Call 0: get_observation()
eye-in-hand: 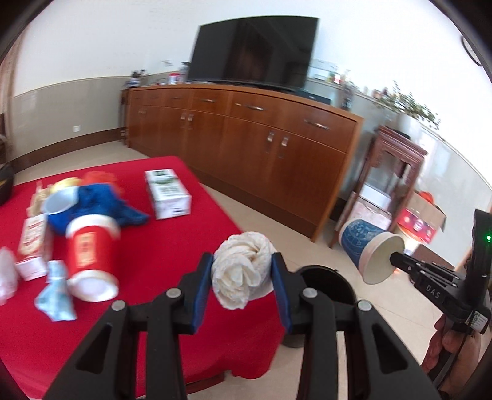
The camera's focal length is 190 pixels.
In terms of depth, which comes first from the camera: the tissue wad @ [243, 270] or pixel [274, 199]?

The tissue wad @ [243, 270].

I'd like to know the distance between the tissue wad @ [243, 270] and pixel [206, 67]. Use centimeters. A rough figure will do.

About 182 cm apart.

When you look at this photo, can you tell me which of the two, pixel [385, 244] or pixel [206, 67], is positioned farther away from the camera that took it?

It's pixel [206, 67].

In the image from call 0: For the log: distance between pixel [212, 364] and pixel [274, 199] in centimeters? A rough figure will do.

Around 105 cm.

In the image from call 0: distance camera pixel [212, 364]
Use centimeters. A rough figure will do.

13 cm from the camera.

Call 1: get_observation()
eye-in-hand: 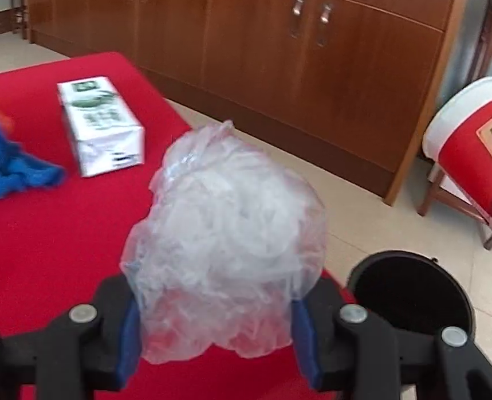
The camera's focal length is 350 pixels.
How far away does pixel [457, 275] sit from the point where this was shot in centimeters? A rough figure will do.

The depth is 87 cm.

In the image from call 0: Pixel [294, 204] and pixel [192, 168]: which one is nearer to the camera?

Should be pixel [294, 204].

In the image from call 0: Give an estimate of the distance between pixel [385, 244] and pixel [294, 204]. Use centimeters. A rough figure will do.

94 cm

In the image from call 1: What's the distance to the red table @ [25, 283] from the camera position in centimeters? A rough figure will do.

Its depth is about 19 cm.

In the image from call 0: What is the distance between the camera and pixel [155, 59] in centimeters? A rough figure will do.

Approximately 174 cm.

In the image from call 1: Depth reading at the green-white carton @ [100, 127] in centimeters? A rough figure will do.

About 26 cm.

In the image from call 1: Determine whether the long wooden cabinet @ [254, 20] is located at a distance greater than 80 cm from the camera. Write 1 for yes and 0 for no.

1

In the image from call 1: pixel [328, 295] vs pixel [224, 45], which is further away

Pixel [224, 45] is further away.

